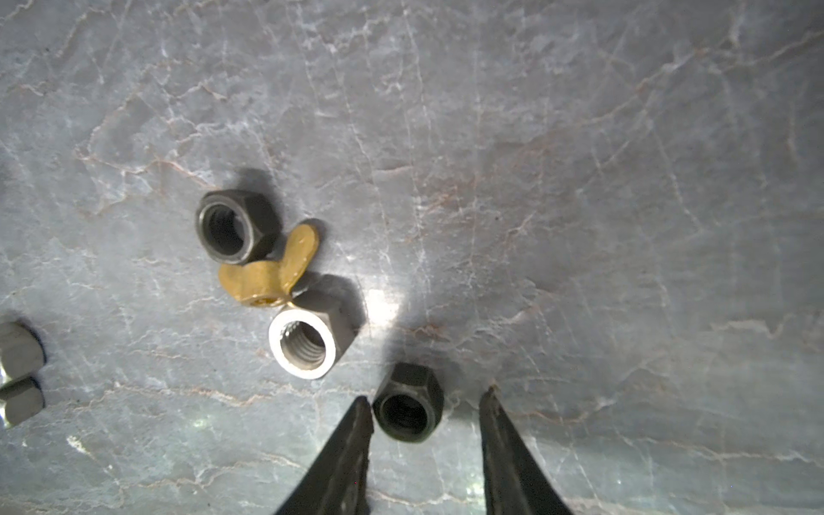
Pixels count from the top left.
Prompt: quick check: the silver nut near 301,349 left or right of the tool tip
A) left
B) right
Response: A)

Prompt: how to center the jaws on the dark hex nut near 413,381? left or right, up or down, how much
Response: left: 0.1 inches, up: 0.4 inches

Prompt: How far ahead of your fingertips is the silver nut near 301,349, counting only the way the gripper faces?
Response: 0.6 inches

